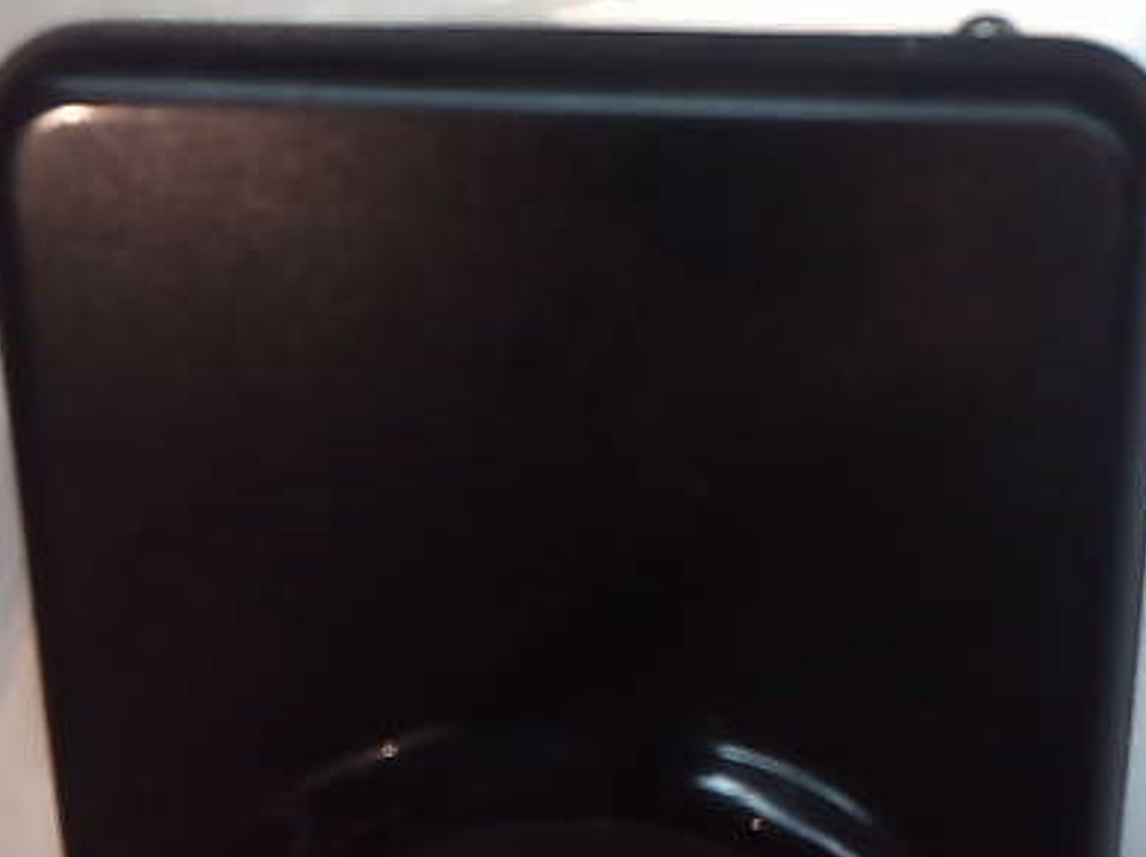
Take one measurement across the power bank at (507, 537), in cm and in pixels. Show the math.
Physical size ≈ 6.5 cm
Edge pixels: (27, 537), (1144, 537)
Size in the image = 1144 - 27 = 1117 px
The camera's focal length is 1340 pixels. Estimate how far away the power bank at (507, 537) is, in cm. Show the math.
Depth = focal length * physical size / size in the image = 1340 * 6.5 / 1117 = 7.8 cm
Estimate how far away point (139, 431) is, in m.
0.078
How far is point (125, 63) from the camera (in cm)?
7.5
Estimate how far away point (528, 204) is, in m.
0.074
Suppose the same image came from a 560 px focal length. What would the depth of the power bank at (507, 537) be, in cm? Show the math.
Depth = focal length * physical size / size in the image = 560 * 6.5 / 1117 = 3.3 cm
